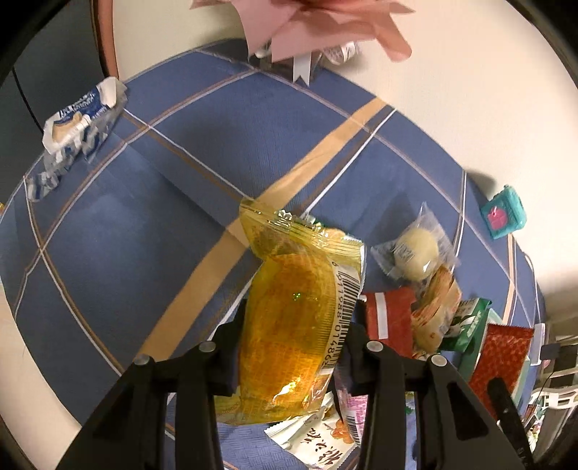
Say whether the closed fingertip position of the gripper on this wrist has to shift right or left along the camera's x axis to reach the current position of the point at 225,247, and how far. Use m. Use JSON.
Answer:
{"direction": "left", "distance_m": 0.055}

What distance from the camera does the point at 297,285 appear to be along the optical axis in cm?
8.7

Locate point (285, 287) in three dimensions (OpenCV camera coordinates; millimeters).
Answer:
(-1, 16, 87)

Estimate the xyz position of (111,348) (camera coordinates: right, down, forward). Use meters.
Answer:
(-0.160, 0.091, 0.138)

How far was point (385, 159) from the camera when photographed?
277 millimetres

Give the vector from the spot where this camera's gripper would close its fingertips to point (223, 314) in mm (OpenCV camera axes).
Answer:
(-54, 20, 43)

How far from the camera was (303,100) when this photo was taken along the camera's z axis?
0.289 meters

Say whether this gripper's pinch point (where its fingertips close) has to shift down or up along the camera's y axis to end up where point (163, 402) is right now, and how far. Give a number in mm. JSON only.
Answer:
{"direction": "down", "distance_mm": 22}

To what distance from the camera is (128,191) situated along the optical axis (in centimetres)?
18.9

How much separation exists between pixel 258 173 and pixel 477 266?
351mm

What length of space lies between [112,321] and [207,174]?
176mm

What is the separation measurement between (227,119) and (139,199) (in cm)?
15.0

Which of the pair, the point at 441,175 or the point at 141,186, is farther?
the point at 441,175

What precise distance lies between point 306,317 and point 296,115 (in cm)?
28.4

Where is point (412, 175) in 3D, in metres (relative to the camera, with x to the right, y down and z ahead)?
(0.185, -0.108, 0.280)

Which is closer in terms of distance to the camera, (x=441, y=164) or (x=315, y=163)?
(x=315, y=163)

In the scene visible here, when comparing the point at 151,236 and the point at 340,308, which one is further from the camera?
the point at 151,236

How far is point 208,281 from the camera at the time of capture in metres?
0.180

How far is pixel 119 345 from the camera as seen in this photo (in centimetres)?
14.1

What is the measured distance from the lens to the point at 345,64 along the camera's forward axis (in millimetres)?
333

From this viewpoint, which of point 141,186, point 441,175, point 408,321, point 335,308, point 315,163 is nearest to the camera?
point 335,308

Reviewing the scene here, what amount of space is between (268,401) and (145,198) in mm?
213

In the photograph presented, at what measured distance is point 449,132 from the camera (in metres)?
0.313

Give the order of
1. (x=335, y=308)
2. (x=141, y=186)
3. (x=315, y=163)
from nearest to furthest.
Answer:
(x=335, y=308), (x=141, y=186), (x=315, y=163)

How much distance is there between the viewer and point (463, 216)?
283 mm

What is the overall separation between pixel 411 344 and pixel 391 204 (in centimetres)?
16.7

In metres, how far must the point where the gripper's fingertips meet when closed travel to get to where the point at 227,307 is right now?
0.069
